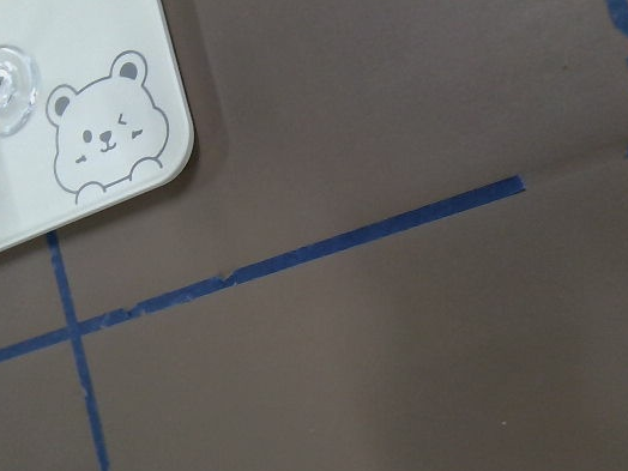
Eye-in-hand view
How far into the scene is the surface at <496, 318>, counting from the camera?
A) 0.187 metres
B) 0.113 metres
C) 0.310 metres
C)

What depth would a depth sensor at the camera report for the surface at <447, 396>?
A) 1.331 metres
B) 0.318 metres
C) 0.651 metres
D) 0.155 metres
B)

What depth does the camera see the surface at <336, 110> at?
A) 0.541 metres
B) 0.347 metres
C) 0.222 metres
B)

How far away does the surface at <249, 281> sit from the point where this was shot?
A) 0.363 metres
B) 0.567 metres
A)

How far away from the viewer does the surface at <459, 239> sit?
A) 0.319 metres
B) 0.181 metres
A)

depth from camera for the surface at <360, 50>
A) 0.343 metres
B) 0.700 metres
A)

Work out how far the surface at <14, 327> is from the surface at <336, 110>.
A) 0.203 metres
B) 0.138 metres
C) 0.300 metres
C)

